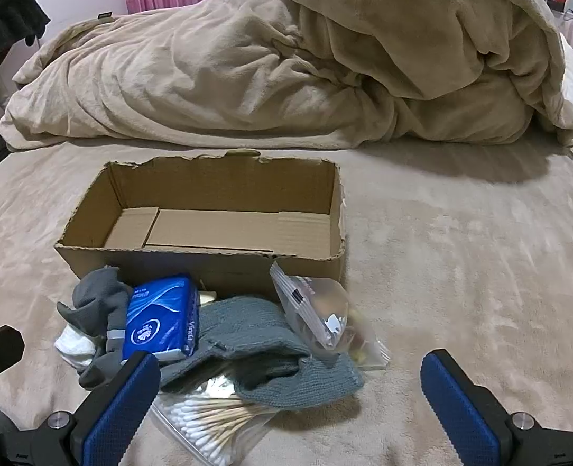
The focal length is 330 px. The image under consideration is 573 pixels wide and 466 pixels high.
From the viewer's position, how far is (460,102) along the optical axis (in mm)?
418

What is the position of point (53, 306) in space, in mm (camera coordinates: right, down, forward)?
(-246, 72, 273)

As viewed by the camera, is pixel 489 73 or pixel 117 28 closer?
pixel 489 73

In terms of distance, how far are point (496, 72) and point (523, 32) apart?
11.3cm

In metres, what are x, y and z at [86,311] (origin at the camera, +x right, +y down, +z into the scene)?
(-0.155, 0.058, 0.214)

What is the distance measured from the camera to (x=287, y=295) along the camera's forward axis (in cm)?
20.9

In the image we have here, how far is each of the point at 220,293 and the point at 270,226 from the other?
9.9cm

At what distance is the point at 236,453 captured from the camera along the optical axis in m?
0.19

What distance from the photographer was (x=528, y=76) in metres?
0.37

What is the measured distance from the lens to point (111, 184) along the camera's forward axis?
0.33 metres

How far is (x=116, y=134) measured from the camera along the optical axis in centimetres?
52.3

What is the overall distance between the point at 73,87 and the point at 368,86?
1.825 ft

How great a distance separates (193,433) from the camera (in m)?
0.18

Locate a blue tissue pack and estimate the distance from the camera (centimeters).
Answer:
(162, 316), 21.7 centimeters

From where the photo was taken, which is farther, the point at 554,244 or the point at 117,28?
the point at 117,28

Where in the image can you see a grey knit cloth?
(273,356)

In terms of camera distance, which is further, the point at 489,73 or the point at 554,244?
the point at 489,73

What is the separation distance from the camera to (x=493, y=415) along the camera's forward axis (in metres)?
0.06

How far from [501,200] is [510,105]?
0.21m
